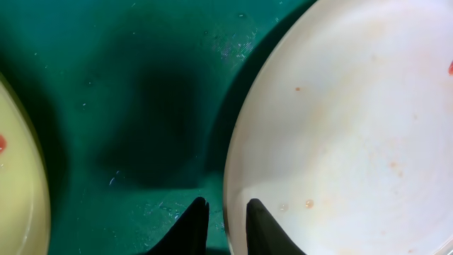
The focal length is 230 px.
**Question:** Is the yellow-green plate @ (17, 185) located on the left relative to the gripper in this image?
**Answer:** yes

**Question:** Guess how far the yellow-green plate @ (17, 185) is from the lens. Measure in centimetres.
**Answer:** 9.1 cm

